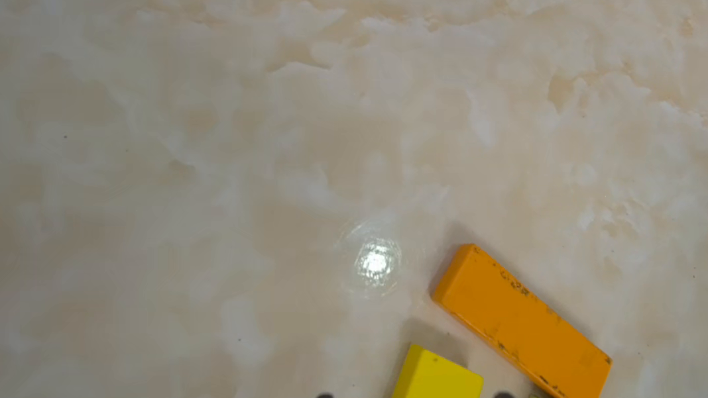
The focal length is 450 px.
Input: What's the minimum gripper opening that fits around the orange block @ (x=478, y=293)? I need it in cm. Reply in plain English.
Output: The orange block @ (x=478, y=293) is approximately 2.8cm in width.
Input: depth from camera for the orange block @ (x=478, y=293)
I need it in cm. Reply in plain English.
Output: The orange block @ (x=478, y=293) lies at roughly 18.8cm from the camera.
